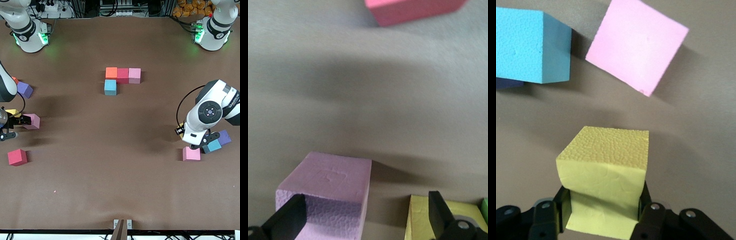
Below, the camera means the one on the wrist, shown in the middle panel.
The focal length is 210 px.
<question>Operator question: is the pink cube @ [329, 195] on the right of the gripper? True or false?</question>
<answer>False</answer>
